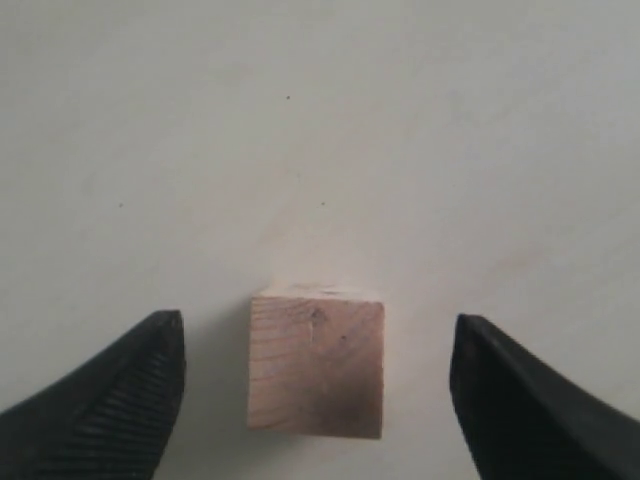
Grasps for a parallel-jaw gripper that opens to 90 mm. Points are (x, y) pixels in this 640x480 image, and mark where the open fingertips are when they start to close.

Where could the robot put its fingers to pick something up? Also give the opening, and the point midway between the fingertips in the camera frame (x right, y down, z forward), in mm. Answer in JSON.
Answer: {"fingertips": [[230, 338], [413, 350]], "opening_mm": 61, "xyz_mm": [1, 42, 165]}

